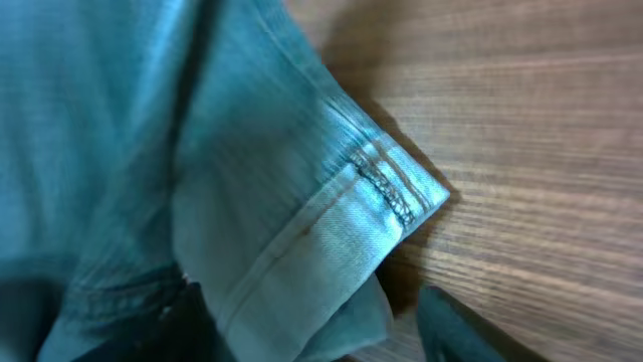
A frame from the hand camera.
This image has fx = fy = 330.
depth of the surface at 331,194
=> approximately 0.135 m
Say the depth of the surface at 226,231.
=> approximately 0.160 m
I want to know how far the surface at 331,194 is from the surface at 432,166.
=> approximately 0.041 m
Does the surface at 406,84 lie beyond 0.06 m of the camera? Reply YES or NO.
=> YES
